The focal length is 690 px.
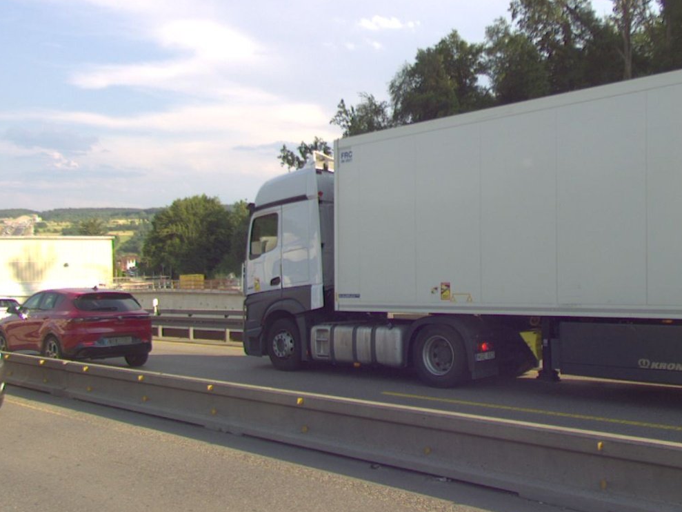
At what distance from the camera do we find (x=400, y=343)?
10845mm

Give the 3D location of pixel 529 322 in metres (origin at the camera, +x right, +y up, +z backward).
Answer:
(3.17, -1.08, -11.27)

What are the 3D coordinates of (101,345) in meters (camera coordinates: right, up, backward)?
(-4.27, -1.56, -12.67)

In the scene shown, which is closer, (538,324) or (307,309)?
(538,324)

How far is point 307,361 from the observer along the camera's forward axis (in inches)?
488

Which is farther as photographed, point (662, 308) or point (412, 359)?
point (412, 359)

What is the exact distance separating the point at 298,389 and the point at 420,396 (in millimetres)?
2052

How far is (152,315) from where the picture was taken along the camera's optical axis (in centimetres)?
1336

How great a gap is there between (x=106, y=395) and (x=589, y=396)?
638 cm

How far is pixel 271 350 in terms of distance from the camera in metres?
13.2

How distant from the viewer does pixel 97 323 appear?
41.5 ft

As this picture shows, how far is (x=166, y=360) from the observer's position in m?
15.7

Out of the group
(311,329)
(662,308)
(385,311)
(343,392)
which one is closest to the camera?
(662,308)

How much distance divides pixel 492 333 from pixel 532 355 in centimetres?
71

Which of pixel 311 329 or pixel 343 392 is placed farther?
pixel 311 329

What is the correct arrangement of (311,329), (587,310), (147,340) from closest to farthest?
(587,310)
(311,329)
(147,340)

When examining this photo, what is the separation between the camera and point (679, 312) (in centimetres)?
778

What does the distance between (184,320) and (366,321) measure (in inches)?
429

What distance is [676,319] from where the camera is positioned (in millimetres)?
7864

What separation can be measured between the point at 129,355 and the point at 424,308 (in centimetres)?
581

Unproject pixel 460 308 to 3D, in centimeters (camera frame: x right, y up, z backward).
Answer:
(177, -74, -995)

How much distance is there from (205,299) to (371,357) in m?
71.9

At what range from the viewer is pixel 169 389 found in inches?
325
